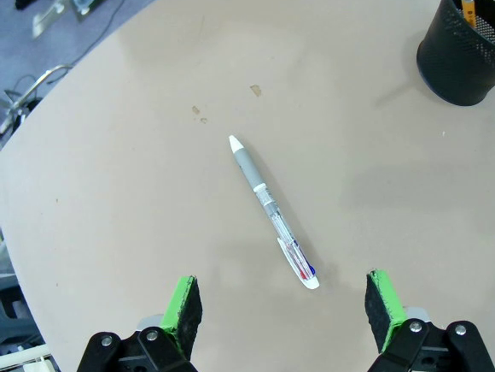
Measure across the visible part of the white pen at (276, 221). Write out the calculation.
Physical span: about 14.0 cm
Edge pixels: (229, 138), (314, 288)
Apparent span = sqrt((314 - 229)^2 + (288 - 138)^2) = 172 px
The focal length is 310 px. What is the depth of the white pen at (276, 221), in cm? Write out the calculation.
Distance = focal length * physical span / apparent span = 310 * 14.0 / 172 = 25.2 cm
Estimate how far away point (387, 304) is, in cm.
11.3
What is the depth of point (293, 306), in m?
0.240
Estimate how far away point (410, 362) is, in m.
0.077
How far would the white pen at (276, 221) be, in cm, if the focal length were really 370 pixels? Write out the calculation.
Distance = focal length * physical span / apparent span = 370 * 14.0 / 172 = 30.1 cm
